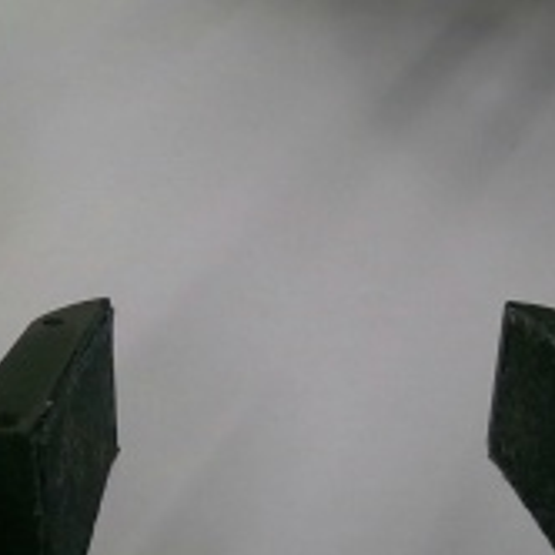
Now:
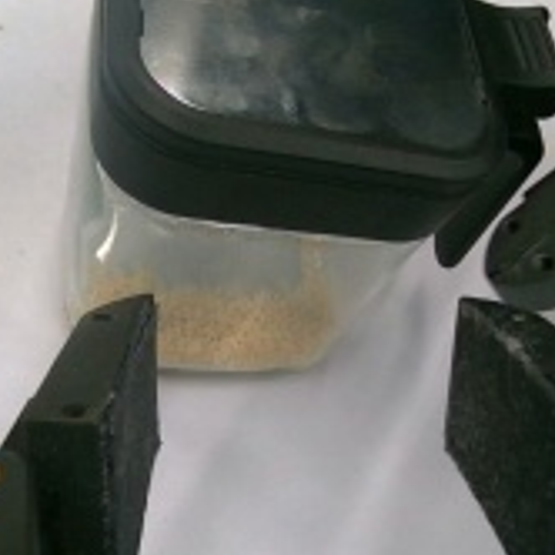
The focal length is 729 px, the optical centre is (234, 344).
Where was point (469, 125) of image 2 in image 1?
moved
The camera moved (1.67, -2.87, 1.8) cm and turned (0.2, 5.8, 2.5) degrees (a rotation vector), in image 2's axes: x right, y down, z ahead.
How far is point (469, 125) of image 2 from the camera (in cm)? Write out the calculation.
In image 1: it moved, so can't triangulate
Estimated depth ~ 13.0 cm
